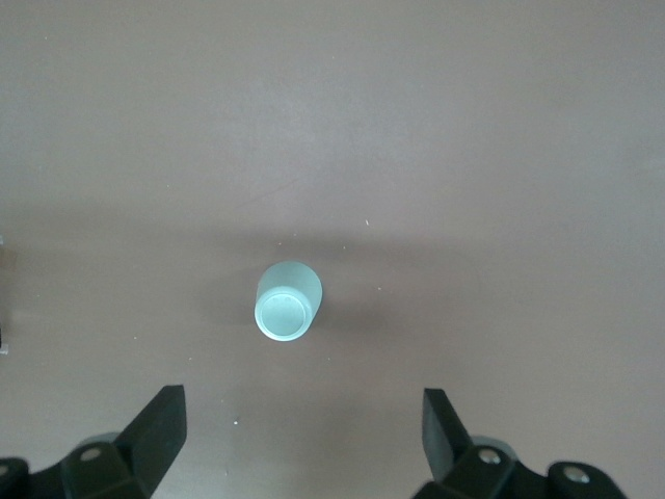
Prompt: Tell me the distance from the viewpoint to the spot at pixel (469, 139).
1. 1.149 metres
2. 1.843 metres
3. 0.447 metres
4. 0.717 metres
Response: 3

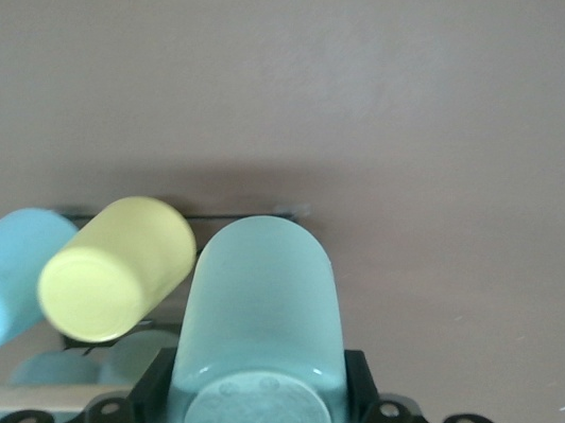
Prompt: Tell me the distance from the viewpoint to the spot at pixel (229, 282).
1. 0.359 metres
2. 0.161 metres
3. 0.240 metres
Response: 2

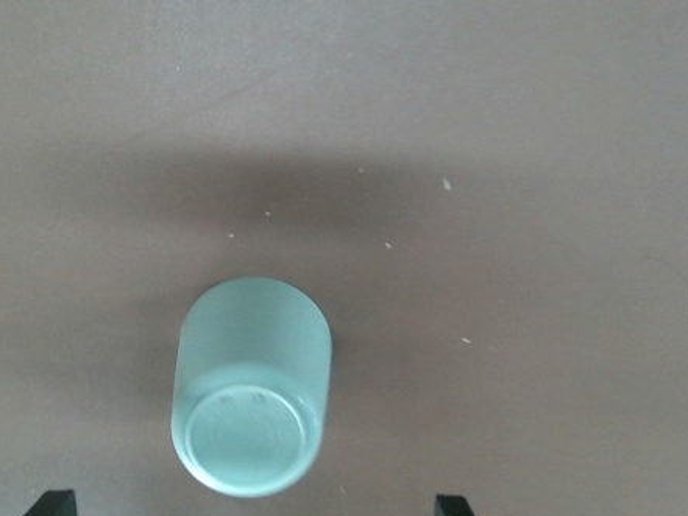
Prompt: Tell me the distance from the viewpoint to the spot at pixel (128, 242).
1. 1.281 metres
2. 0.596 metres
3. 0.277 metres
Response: 3

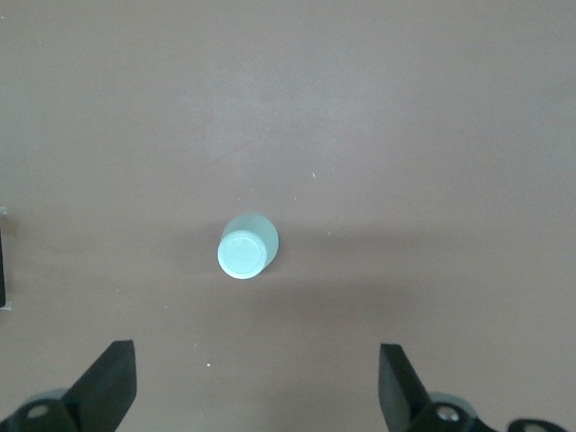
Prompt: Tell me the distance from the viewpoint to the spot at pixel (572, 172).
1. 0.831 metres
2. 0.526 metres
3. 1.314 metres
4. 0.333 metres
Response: 2

